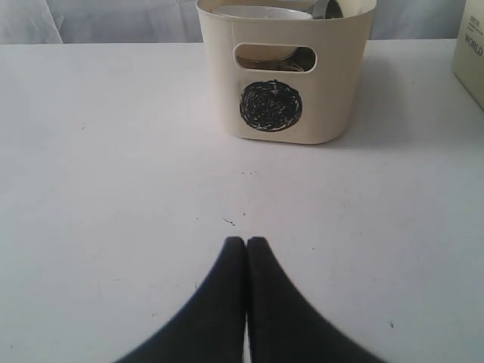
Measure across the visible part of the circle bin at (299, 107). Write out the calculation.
Real span ≈ 15.1 cm
Edge pixels: (209, 71), (358, 71)
Apparent span = 358 - 209 = 149 px
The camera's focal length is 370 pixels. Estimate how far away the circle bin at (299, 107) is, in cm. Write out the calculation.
Distance from the camera = focal length · real span / apparent span = 370 · 15.1 / 149 = 37.5 cm
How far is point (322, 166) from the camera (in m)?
0.39
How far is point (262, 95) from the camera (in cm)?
38.5
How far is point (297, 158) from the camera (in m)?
0.41
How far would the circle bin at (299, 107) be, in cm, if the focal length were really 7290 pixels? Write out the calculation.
Distance from the camera = focal length · real span / apparent span = 7290 · 15.1 / 149 = 738.8 cm
